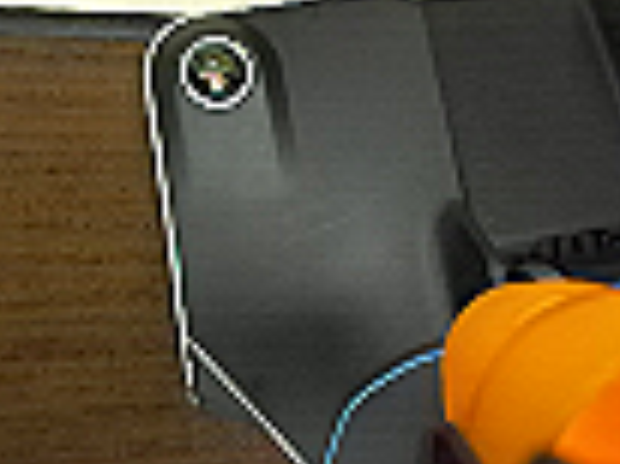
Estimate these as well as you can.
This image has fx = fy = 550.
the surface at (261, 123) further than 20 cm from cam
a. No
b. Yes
b. Yes
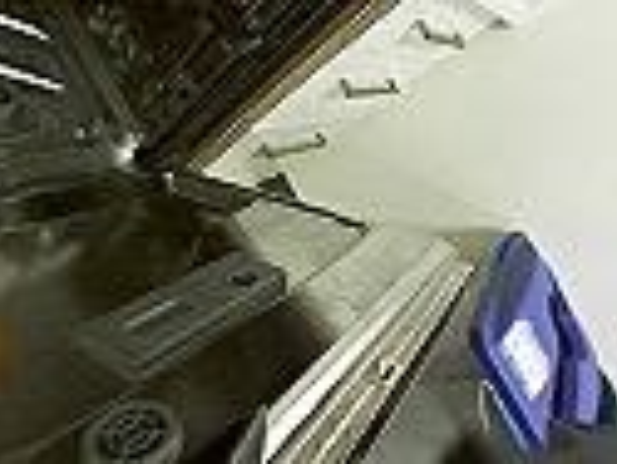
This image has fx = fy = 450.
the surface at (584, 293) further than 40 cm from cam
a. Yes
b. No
a. Yes
